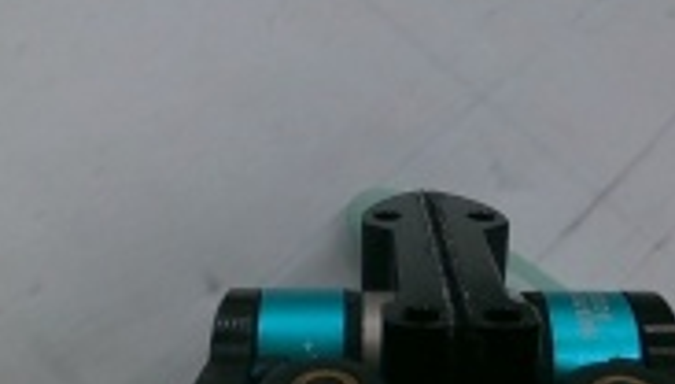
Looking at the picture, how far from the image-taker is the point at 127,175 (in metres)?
0.120

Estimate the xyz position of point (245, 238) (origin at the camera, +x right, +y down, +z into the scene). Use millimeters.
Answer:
(-13, 7, 116)

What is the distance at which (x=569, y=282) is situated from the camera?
118 mm

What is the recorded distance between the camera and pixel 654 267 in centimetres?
12.1

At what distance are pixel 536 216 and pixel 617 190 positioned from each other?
15 mm

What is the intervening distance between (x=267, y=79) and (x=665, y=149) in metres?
0.067

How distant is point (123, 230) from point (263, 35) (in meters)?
0.042

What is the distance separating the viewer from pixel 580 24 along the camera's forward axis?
0.145 meters

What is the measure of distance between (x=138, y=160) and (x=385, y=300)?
2.18 inches

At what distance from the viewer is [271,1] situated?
14.0 centimetres

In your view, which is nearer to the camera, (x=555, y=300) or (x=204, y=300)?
(x=555, y=300)

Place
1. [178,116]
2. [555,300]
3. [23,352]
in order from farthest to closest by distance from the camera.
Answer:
1. [178,116]
2. [23,352]
3. [555,300]

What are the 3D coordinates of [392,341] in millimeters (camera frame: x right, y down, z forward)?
(5, 14, 77)

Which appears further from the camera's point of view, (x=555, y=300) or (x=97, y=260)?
(x=97, y=260)

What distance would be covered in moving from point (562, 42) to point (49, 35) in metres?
0.087

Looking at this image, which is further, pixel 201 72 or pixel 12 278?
pixel 201 72

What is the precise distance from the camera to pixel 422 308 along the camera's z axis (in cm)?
7.9

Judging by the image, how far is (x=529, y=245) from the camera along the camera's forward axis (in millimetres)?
120

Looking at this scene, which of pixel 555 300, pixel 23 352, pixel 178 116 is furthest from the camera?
pixel 178 116

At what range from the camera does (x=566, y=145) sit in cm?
13.1

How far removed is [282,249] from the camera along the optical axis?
116 millimetres

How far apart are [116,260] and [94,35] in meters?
0.042

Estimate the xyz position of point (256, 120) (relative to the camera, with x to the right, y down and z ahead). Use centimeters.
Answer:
(-1.3, -1.1, 12.7)
